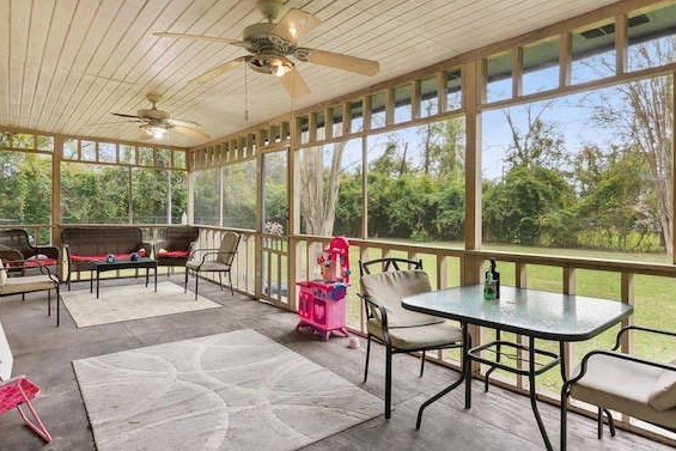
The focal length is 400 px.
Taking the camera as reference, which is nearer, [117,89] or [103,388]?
[103,388]

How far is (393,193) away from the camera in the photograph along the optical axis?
570 centimetres

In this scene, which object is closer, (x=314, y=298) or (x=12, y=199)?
(x=314, y=298)

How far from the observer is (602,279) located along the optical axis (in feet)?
9.41

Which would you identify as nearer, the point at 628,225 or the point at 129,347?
the point at 628,225

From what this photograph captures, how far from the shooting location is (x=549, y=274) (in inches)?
133

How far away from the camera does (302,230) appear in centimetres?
562

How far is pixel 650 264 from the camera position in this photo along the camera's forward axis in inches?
92.1

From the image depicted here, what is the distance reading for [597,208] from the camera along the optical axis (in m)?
3.59

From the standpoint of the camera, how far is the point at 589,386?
1.84 meters

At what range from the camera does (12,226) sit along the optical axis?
265 inches

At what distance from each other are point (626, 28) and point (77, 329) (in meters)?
5.56

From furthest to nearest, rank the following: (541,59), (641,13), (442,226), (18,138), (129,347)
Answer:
1. (18,138)
2. (442,226)
3. (129,347)
4. (541,59)
5. (641,13)

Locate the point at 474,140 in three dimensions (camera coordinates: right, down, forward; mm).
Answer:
(1110, -691, 3174)

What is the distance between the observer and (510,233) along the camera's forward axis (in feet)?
13.5

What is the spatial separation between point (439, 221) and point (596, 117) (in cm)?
201

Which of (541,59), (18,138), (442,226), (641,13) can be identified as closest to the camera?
(641,13)

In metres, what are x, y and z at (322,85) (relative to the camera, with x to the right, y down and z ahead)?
(-0.16, -1.48, 4.15)

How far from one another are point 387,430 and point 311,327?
203cm

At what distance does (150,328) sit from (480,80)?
163 inches

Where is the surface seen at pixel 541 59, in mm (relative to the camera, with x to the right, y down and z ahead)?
(1524, -1245, 2896)

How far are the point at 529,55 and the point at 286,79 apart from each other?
72.9 inches

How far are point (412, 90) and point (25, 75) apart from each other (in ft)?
12.7
